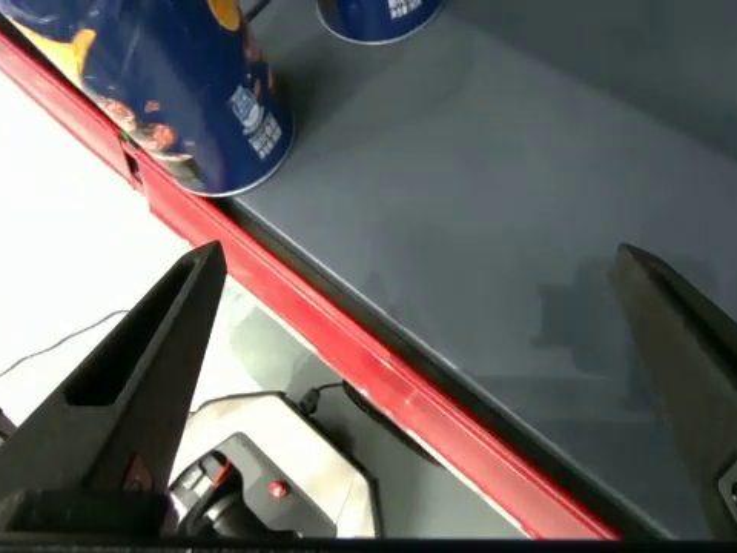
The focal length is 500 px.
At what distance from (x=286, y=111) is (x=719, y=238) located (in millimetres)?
185

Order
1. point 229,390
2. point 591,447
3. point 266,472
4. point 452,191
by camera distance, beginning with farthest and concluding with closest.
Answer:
1. point 229,390
2. point 266,472
3. point 452,191
4. point 591,447

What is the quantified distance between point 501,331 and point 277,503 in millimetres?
788

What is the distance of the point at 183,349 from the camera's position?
9.9 cm

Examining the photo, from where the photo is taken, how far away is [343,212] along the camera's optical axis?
21.7cm

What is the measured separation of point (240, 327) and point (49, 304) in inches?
20.18

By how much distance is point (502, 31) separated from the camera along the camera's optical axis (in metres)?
0.234

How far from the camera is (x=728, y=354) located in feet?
0.291

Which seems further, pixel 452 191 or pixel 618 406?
pixel 452 191

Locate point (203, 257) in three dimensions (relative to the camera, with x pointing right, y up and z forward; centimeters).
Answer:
(-3.7, 0.4, 11.3)

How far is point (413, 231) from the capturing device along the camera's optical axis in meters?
0.209

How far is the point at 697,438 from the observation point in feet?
0.294

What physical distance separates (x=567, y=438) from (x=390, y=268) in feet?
0.295

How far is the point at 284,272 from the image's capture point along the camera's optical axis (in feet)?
0.719

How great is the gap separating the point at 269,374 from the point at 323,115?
97.3 cm

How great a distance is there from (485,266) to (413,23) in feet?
0.407

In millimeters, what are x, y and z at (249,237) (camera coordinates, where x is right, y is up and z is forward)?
(-53, 17, 226)

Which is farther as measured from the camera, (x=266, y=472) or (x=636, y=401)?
(x=266, y=472)

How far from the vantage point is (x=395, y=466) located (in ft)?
3.318

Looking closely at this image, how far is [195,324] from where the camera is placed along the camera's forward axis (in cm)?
10.6

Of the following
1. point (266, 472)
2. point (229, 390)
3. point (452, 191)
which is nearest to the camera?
point (452, 191)

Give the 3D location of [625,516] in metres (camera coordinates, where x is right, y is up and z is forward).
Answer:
(0.085, -0.080, 0.165)

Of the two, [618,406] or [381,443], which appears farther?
[381,443]
